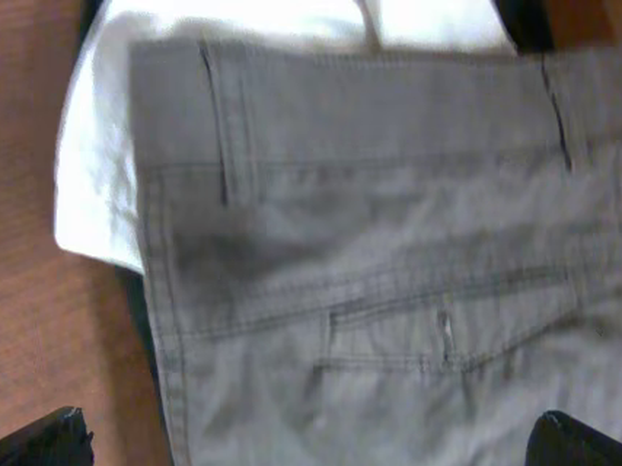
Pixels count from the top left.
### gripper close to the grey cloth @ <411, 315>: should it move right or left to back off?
Left

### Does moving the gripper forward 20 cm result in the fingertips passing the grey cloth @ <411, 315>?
Yes

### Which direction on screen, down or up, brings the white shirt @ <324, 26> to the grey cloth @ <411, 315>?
Down

